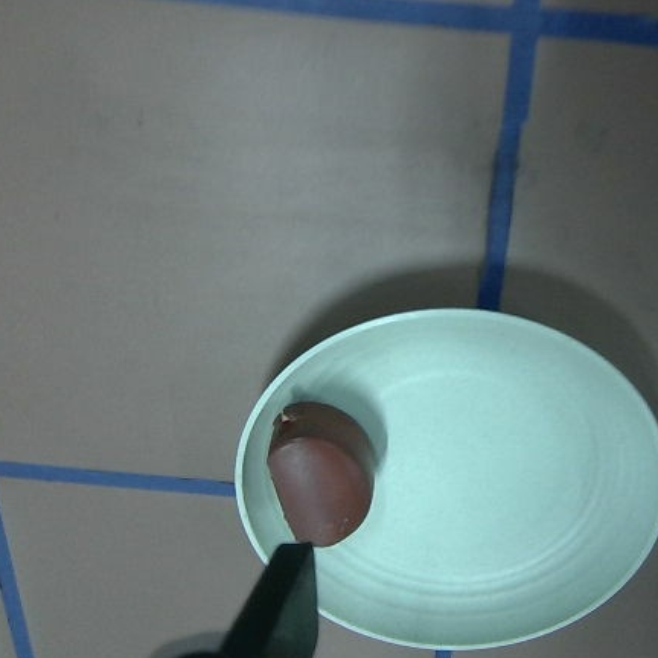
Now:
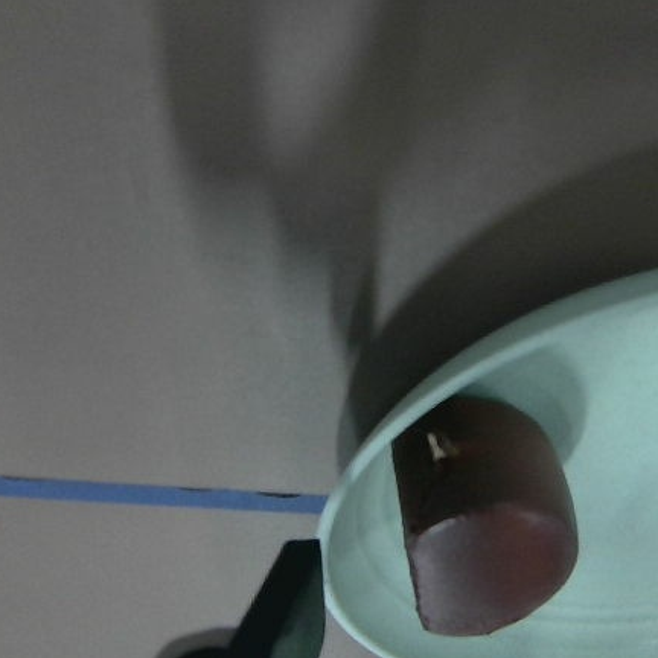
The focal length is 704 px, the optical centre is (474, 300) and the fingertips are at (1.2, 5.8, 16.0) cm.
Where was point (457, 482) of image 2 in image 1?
[295, 427]
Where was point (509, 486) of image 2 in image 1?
[326, 434]
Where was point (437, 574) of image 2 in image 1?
[285, 481]
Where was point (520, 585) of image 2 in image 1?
[335, 499]
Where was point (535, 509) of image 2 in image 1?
[341, 450]
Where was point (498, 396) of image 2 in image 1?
[331, 404]
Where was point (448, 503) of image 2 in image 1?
[289, 436]
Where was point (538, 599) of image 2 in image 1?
[349, 517]
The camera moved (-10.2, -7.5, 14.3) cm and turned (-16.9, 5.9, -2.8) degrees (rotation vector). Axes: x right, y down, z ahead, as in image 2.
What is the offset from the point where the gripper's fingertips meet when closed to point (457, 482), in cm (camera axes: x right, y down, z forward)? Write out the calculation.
In image 1: (295, 427)
Lens distortion: small
Without the rotation = (295, 427) rotated by (16.9, -5.9, 2.8) degrees = (216, 207)
Parallax in y = 207 − 482 = -275 px
Pixels from centre = 207 − 300 = -93 px
Depth = (focal length × move down − pixels from centre × move ahead) / parallax = (704 × (-7.5) − (-93) × 14.3) / (-275) = (-5280 − (-1329.9)) / (-275) = -3950.1 / (-275) = 14.4 cm
Right of the camera = (x − centre x) × depth / focal length = (457 − 474) × 14.4 / 704 = -0.3 cm
Down from the camera = (y − centre y) × depth / focal length = (482 − 300) × 14.4 / 704 = 3.7 cm
From the fingertips = (right, down, depth) − fingertips = (-0.3, 3.7, 14.4) − (1.2, 5.8, 16.0) = (-1.5, -2.1, -1.6) cm
Between the fingers? no
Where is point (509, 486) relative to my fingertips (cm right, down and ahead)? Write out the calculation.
In image 1: (326, 434)
Lens distortion: small
Without the rotation = (326, 434) rotated by (16.9, -5.9, 2.8) degrees = (249, 216)
Parallax in y = 216 − 486 = -270 px
Pixels from centre = 216 − 300 = -84 px
Depth = (focal length × move down − pixels from centre × move ahead) / parallax = (704 × (-7.5) − (-84) × 14.3) / (-270) = (-5280 − (-1201.2)) / (-270) = -4078.8 / (-270) = 15.1 cm
Right of the camera = (x − centre x) × depth / focal length = (509 − 474) × 15.1 / 704 = 0.8 cm
Down from the camera = (y − centre y) × depth / focal length = (486 − 300) × 15.1 / 704 = 4.0 cm
From the fingertips = (right, down, depth) − fingertips = (0.8, 4.0, 15.1) − (1.2, 5.8, 16.0) = (-0.4, -1.8, -0.9) cm
Between the fingers? no
